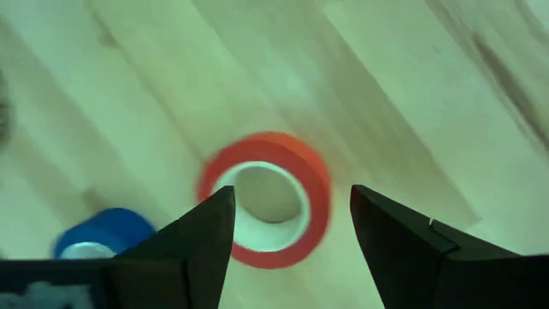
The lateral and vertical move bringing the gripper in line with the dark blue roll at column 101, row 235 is 4.3 inches to the left and 1.7 inches down.
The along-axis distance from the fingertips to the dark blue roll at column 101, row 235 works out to 1.4 inches.
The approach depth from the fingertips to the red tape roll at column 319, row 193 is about 0.9 inches.
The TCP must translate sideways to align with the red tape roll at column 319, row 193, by 0.4 inches to the right.
